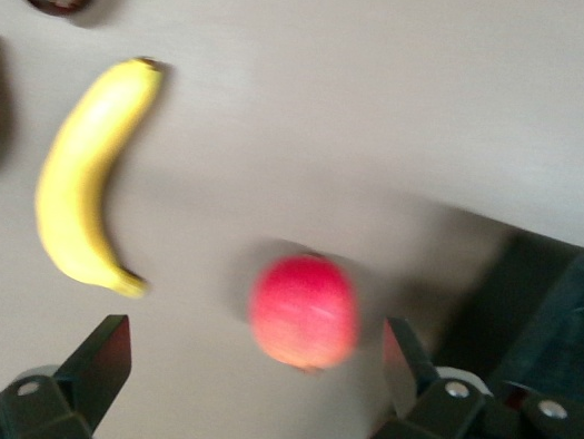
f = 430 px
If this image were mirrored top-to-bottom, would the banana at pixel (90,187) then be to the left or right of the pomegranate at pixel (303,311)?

left

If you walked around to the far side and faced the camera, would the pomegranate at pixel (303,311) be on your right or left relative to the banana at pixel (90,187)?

left

